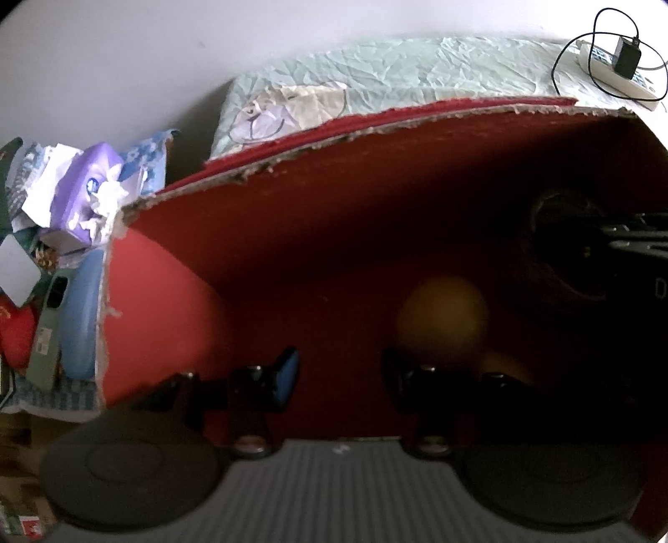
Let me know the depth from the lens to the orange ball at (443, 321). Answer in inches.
The camera is 6.0 in from the orange ball at (443, 321).
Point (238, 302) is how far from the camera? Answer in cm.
Close to 23.3 cm.
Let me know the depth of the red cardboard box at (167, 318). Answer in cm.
Its depth is about 14.5 cm.
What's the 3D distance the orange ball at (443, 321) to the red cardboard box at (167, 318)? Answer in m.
Looks like 0.144 m.
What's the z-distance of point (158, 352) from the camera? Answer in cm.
I'd say 12.8 cm.
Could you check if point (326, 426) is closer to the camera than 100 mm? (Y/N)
N.
